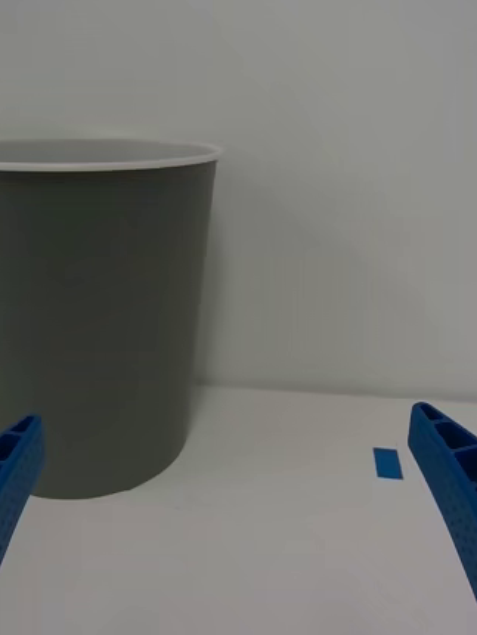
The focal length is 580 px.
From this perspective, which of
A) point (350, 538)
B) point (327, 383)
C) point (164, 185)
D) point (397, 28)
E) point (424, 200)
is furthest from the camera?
point (327, 383)

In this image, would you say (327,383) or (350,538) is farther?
(327,383)

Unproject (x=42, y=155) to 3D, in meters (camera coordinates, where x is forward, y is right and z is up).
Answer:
(0.469, -0.164, 0.135)

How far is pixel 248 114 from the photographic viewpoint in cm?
47.4

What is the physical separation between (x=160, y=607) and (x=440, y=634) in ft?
0.50

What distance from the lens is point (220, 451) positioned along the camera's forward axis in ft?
1.56

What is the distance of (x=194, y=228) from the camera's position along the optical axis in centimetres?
37.5

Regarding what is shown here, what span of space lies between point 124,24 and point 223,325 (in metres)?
0.28

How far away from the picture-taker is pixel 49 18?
454 millimetres

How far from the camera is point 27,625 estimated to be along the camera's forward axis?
1.052ft

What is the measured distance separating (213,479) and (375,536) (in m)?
0.12

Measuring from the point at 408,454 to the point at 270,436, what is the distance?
0.11 meters

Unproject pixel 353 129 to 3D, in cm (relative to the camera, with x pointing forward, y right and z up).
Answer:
(47.6, 9.6, 15.8)

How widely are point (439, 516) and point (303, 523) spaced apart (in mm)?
96

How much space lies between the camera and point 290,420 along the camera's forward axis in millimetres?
529

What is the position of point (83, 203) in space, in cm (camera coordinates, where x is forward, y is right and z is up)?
(31.2, -8.5, 6.3)

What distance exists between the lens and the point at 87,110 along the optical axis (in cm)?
48.0

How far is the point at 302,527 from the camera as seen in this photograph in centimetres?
40.0

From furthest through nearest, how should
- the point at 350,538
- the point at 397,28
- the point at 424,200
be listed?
the point at 424,200 → the point at 397,28 → the point at 350,538

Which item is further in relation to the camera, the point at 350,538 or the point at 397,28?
the point at 397,28

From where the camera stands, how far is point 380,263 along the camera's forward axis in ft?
1.71

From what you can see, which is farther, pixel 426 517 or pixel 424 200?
pixel 424 200

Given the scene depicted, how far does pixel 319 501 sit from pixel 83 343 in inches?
7.97
